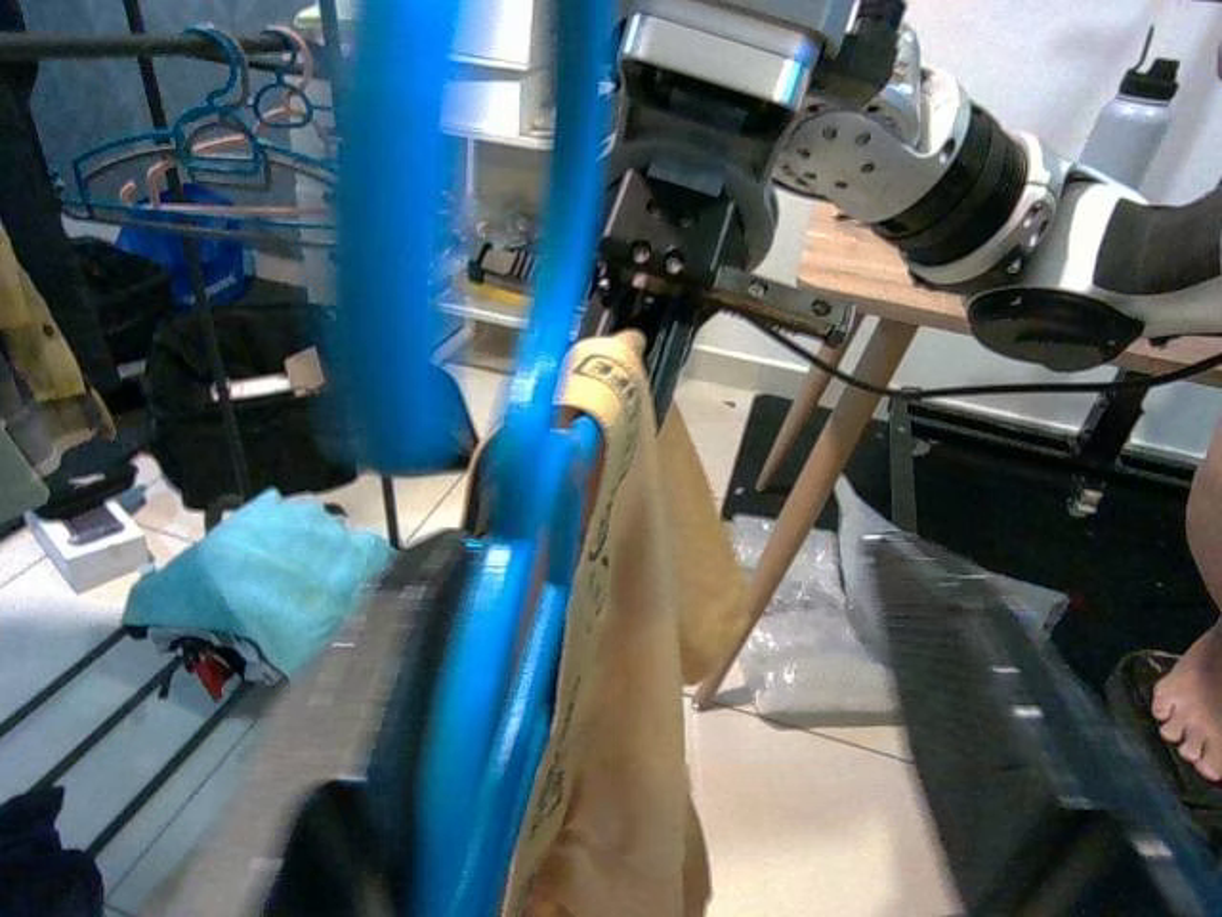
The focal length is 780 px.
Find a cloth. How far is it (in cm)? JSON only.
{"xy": [281, 572], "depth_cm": 91.7}
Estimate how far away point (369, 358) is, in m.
0.071
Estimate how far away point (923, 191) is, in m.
0.311
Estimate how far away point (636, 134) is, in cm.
23.2
